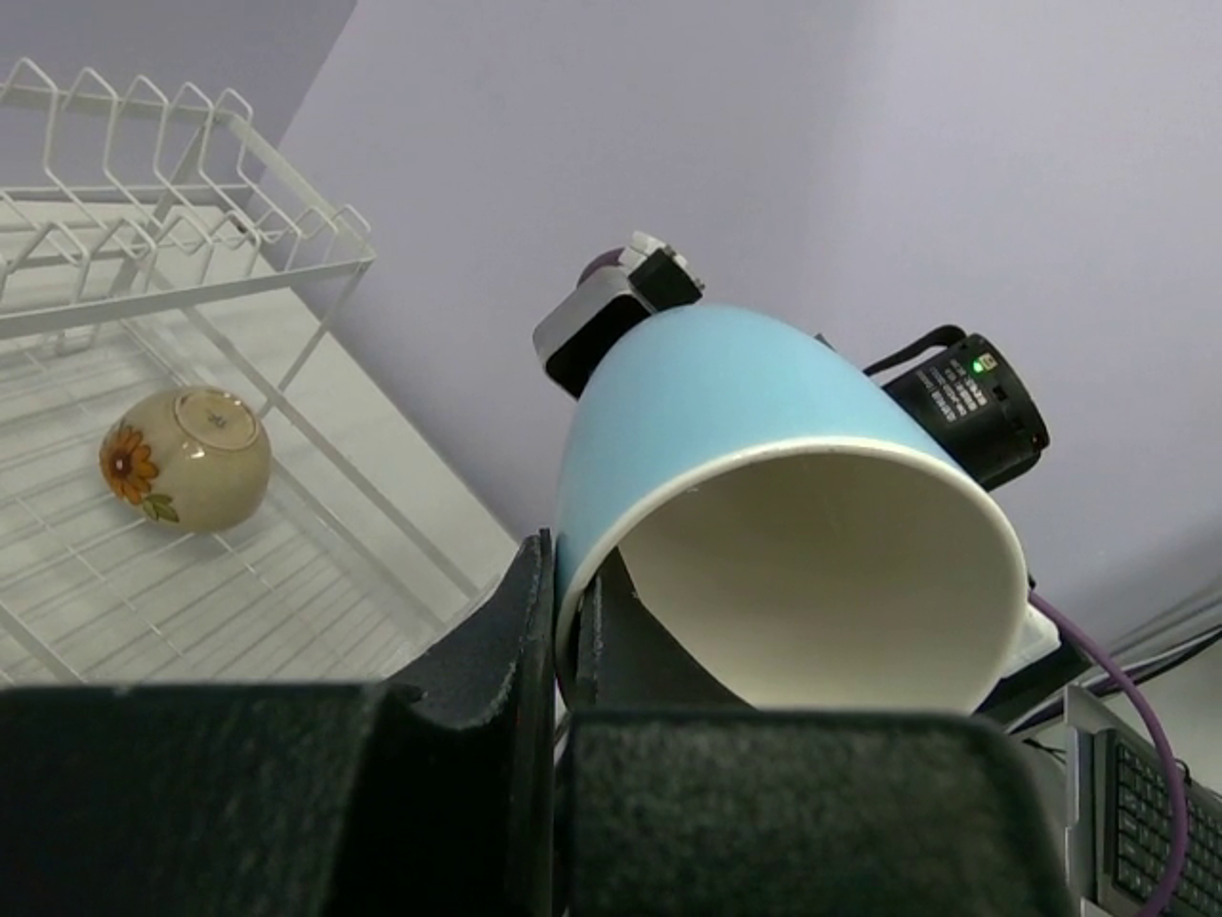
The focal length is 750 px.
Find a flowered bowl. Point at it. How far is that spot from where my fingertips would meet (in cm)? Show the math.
Where the fingertips would meet: pixel (578, 552), depth ≈ 14.9 cm
Flowered bowl: pixel (184, 457), depth ≈ 51.5 cm
Ahead = object depth - fingertip depth = 51.5 - 14.9 = 36.6 cm
Right of the fingertips ≈ -28.8 cm
Down from the fingertips ≈ -2.2 cm
Straight-line distance = √(ahead² + right² + down²) = √(36.6² + (-28.8)² + (-2.2)²) = 46.6 cm
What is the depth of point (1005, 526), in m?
0.117
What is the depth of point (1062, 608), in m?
0.738
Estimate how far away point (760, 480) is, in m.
0.190
